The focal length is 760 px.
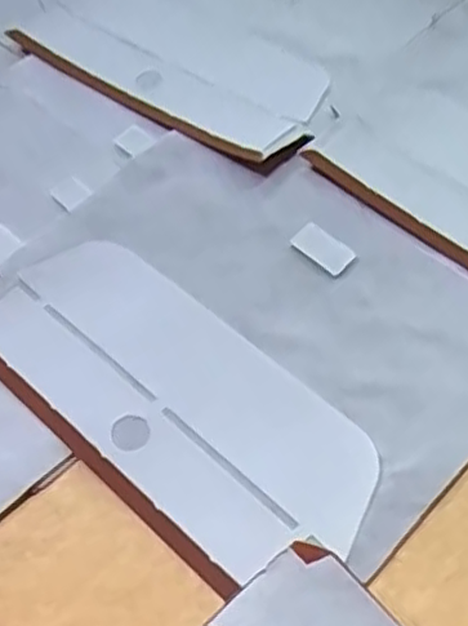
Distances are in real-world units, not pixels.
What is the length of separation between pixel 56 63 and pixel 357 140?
0.216m

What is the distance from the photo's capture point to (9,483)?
1.146 feet

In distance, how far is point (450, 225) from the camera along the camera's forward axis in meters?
0.407

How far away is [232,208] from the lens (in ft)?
1.371

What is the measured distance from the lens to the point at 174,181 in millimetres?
439

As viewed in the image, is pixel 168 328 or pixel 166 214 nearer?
pixel 168 328

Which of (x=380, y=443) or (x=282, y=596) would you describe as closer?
(x=282, y=596)

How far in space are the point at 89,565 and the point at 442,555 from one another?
0.502 ft

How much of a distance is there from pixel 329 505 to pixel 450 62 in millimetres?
299

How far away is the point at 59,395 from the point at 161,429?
2.09 inches

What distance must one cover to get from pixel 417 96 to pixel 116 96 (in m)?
0.188

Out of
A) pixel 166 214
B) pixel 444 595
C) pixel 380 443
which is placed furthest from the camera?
pixel 166 214

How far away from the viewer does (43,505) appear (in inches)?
13.62

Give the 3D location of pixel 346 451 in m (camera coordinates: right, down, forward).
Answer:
(0.051, 0.063, 0.342)

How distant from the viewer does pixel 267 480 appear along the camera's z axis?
0.344 m

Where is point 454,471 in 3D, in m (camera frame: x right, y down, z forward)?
(0.099, 0.071, 0.333)

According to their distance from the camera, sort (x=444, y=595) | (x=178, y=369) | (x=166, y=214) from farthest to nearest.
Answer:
(x=166, y=214)
(x=178, y=369)
(x=444, y=595)

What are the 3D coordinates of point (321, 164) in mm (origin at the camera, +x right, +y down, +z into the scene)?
(51, -86, 442)

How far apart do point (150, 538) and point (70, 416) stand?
0.234 feet

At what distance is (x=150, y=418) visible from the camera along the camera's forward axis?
0.364 metres

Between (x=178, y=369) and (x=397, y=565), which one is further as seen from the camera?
(x=178, y=369)

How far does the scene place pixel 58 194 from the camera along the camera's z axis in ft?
1.493

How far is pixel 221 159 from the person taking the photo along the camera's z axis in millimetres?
441
